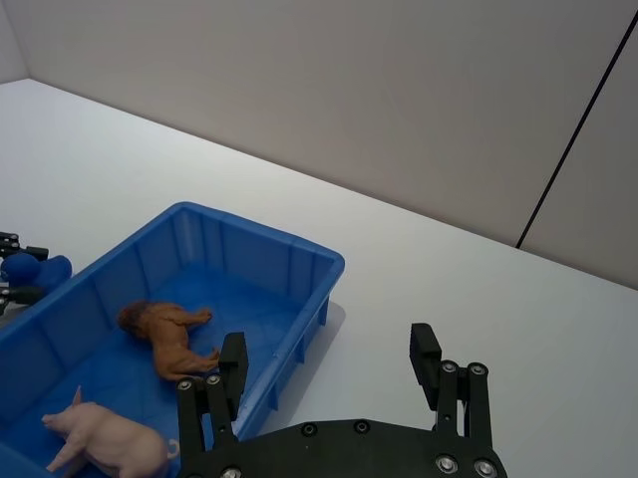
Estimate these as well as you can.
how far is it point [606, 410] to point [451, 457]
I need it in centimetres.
30.9 centimetres.
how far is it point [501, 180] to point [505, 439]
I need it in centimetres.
28.4 centimetres.
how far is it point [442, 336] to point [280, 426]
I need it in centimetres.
17.3 centimetres.
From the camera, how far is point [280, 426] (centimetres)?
28.9 centimetres.
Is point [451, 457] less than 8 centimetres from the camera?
No.
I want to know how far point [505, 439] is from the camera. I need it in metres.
0.296 metres.
